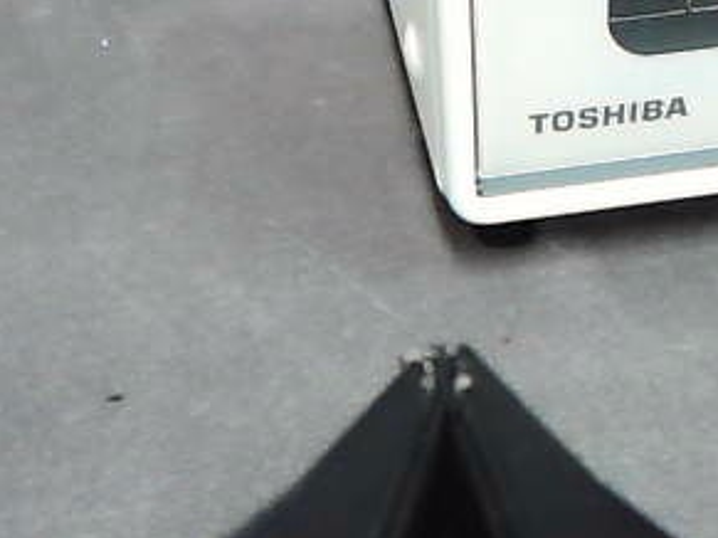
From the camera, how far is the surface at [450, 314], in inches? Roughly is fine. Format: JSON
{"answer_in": 12}
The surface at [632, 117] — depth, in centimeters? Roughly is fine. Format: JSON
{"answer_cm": 28}
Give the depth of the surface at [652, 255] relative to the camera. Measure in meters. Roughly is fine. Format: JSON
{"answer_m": 0.32}
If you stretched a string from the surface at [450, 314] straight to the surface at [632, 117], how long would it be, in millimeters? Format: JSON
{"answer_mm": 73}
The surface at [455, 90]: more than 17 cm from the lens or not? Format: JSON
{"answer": true}
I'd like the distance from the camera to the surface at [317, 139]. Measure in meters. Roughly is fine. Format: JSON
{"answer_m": 0.38}
